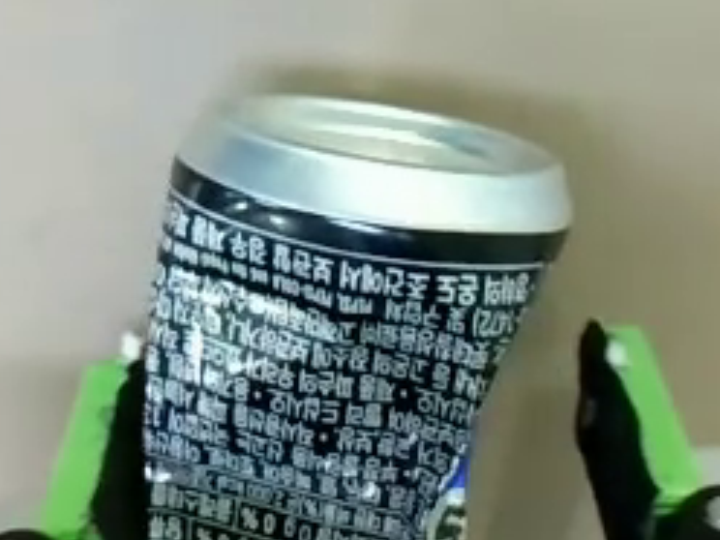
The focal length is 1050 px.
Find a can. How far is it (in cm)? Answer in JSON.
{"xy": [355, 251], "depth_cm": 11.6}
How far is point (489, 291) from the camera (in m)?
0.119
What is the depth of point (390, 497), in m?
0.122
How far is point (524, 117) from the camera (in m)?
0.151
